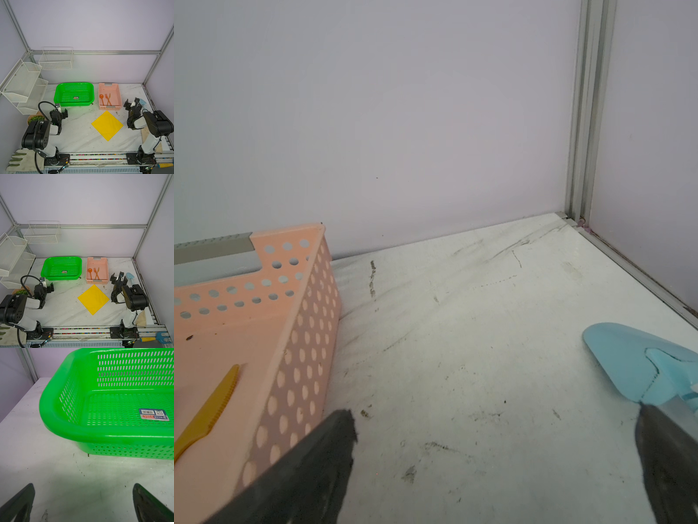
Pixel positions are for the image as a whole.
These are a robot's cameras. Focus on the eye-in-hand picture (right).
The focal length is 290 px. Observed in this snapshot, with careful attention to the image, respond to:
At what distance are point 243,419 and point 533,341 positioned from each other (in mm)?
224

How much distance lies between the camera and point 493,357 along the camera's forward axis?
24.6 centimetres

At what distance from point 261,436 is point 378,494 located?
8.1 centimetres

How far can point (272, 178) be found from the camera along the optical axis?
383 mm

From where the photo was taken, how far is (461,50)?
13.66 inches

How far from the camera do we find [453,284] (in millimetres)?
331

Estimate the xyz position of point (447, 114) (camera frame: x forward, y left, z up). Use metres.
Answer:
(0.378, -0.017, 0.178)

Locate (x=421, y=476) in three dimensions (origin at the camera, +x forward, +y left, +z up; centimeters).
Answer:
(18.6, 0.7, -12.2)

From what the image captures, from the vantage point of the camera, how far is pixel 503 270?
0.340 metres

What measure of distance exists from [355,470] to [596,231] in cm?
42.7

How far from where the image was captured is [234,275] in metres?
0.313

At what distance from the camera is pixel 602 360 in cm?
20.8

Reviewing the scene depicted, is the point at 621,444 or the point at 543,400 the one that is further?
the point at 543,400

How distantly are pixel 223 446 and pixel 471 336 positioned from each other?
0.184m

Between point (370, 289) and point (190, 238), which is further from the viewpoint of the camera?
point (190, 238)

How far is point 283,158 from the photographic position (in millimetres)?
375

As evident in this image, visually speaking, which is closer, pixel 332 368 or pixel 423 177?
pixel 332 368
